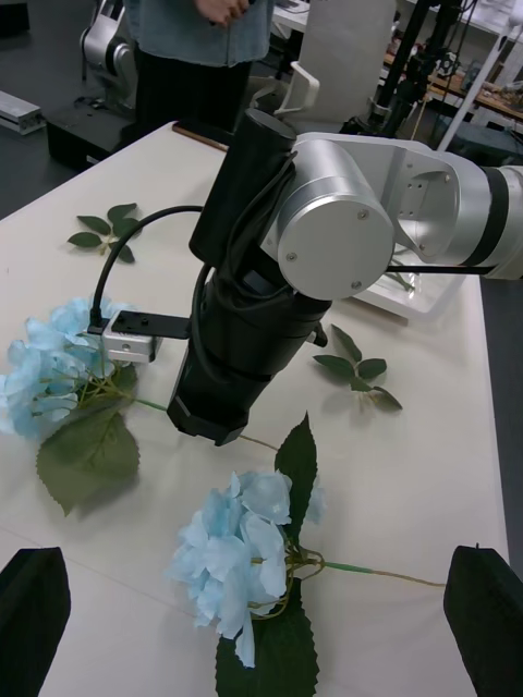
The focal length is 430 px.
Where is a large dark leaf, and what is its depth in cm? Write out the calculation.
Pixel: (299, 453)
Endpoints: (295, 427), (295, 543)
Apparent span = 543 − 427 = 116 px
Physical span ≈ 8.0 cm
Depth = focal length × physical span / apparent span = 430 × 8.0 / 116 = 29.7 cm
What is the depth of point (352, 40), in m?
1.769
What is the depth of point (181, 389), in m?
0.339
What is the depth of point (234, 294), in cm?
27.1
